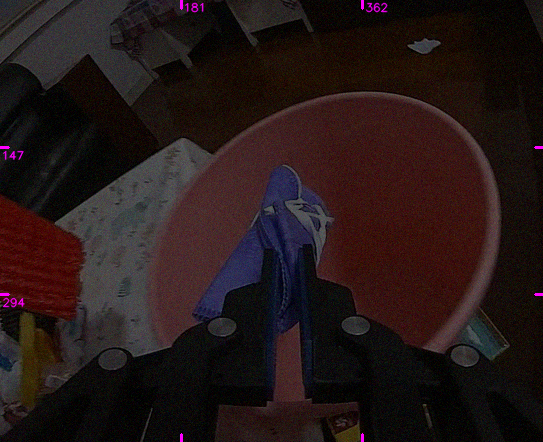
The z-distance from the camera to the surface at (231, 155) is 0.28 metres.
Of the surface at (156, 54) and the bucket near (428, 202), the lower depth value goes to the bucket near (428, 202).
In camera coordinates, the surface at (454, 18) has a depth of 1.06 metres.
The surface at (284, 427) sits 0.26 metres from the camera.
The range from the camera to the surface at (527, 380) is 0.45 metres.
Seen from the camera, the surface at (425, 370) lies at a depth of 0.07 metres.
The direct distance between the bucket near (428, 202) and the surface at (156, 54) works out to 2.24 metres.
